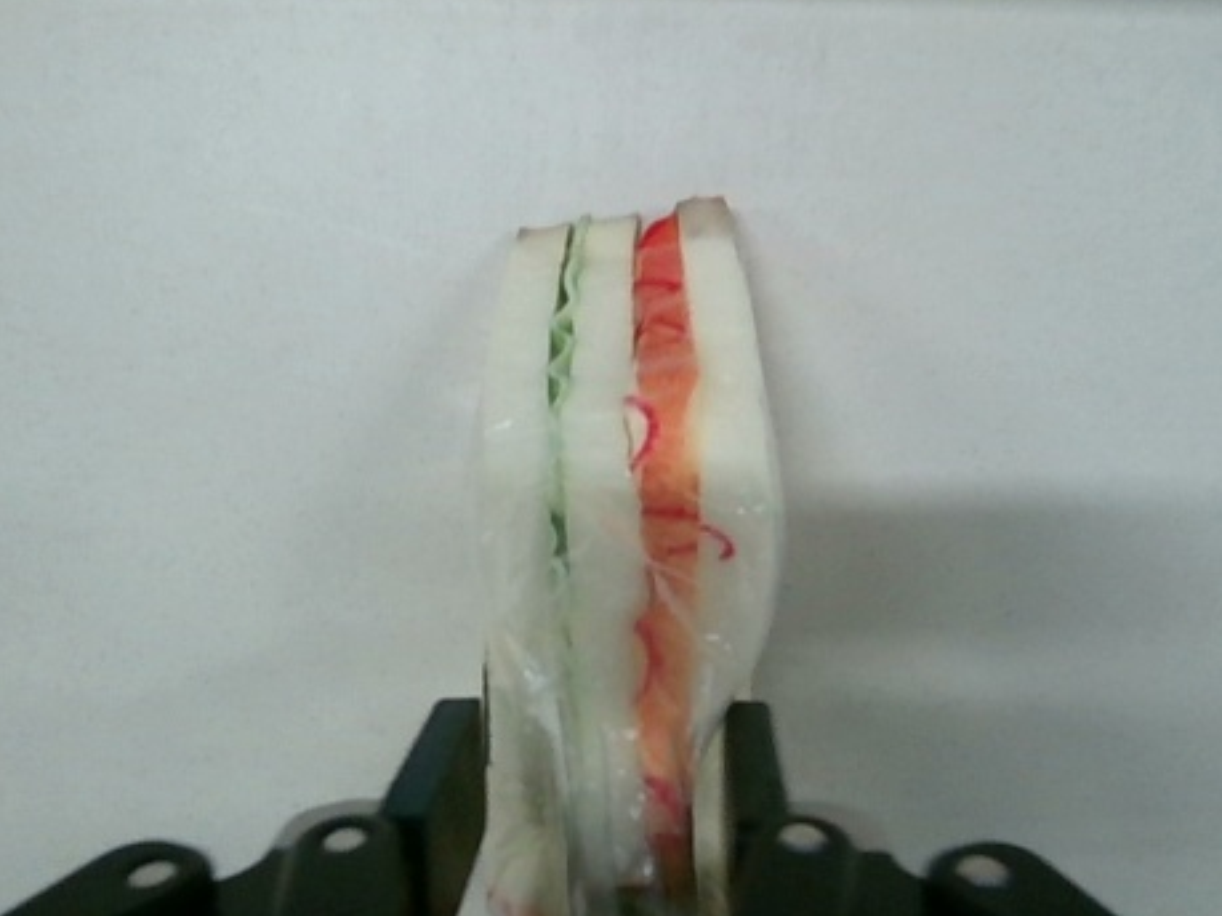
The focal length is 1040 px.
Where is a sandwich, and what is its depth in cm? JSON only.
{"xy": [637, 515], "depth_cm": 16.1}
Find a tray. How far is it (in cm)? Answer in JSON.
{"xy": [147, 299], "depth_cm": 22.4}
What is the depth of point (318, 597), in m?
0.230
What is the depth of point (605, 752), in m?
0.154
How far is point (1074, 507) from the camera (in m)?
0.230
